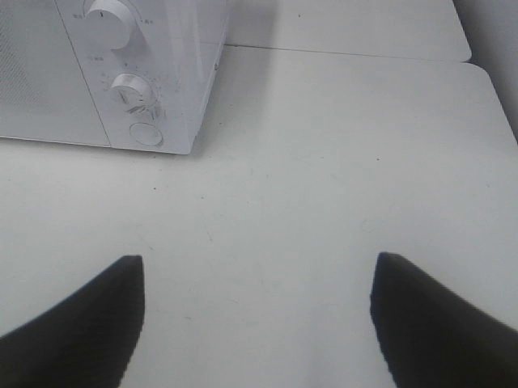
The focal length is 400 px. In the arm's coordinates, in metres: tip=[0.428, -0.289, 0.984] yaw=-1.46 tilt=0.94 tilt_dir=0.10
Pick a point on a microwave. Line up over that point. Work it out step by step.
Microwave: pixel (101, 73)
Where the gripper would land: (247, 382)
Gap right in the image: about -0.142 m
Gap up in the image: about 0.254 m
Image right, in the arm's axes = (cos(yaw), sin(yaw)) = (cos(-1.46), sin(-1.46)) = (0.111, -0.994)
Image up, in the arm's axes = (-sin(yaw), cos(yaw)) = (0.994, 0.111)
Move = gap right * image right + gap up * image up = -0.142 * (0.111, -0.994) + 0.254 * (0.994, 0.111) = (0.237, 0.169) m
New position = tip + move = (0.428, -0.289) + (0.237, 0.169) = (0.665, -0.120) m
Distance to move = sqrt(0.237^2 + 0.169^2) = 0.291 m
Already lined up (within 0.02 m)? 0.291 >= 0.02, so no
